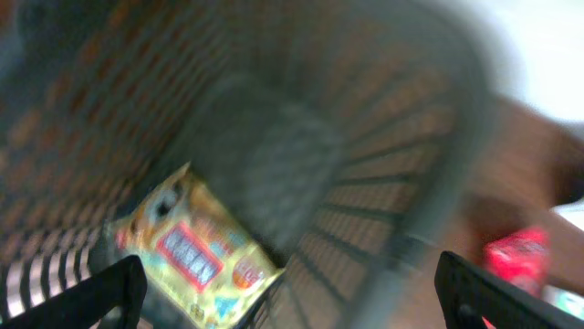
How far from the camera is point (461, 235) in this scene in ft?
1.545

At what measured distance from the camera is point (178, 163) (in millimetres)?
415

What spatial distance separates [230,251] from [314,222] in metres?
0.121

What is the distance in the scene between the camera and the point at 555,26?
1.240ft

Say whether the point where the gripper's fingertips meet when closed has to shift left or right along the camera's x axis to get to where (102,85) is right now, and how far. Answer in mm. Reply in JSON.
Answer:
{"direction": "left", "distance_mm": 177}

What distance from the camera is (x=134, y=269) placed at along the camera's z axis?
8.9cm

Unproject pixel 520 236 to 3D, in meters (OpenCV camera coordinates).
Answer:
(0.339, 0.106, 0.436)

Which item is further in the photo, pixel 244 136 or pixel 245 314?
pixel 244 136

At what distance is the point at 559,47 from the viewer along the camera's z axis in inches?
15.67

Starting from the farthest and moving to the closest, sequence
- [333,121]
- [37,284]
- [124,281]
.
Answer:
1. [333,121]
2. [37,284]
3. [124,281]

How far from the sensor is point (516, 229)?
1.573 feet

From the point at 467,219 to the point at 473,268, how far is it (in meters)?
0.462

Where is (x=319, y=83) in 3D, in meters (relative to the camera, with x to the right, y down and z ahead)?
(0.041, -0.124, 0.450)

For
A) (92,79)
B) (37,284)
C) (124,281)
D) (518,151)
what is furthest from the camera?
(518,151)

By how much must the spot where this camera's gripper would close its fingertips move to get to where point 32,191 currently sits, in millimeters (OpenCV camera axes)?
(-239, -10, 175)

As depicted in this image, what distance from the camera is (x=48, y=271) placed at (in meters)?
0.330

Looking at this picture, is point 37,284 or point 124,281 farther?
point 37,284

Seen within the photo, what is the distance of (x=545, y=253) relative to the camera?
479 mm

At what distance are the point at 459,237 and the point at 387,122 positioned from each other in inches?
8.76

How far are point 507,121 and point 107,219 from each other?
2.093 feet

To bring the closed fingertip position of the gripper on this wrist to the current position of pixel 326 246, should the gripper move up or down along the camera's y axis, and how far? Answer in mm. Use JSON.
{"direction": "down", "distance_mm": 79}

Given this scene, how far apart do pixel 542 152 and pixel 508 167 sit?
0.071 metres

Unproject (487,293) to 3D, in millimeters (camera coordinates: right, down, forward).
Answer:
(48, 32, 72)

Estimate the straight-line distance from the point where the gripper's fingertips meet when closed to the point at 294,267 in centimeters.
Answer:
33.3

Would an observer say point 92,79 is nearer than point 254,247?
Yes

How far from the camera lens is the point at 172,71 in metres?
0.342

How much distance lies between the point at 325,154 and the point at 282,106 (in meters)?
0.097
